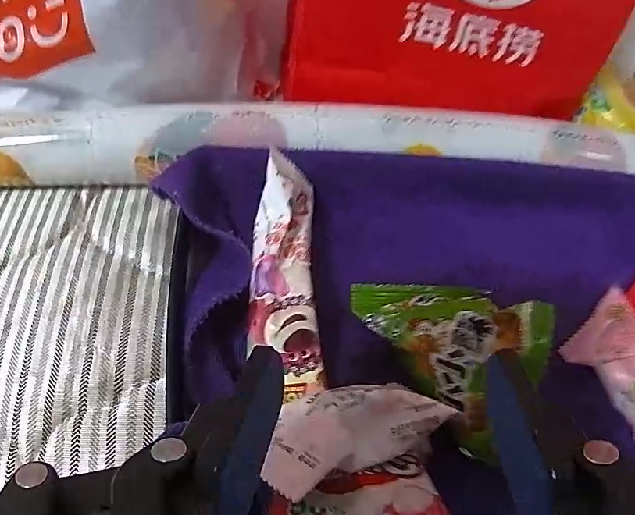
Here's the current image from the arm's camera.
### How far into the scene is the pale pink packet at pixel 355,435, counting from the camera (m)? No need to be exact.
0.15

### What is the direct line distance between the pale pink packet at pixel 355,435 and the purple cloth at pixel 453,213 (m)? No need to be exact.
0.17

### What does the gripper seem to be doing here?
It seems to be reaching down to pick up one of the small snack packets.

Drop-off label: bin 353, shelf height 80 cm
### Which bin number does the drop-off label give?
Bin 353

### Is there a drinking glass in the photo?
No, there isn't.

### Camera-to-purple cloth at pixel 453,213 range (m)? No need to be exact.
0.27

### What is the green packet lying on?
The green packet is lying on a purple cloth.

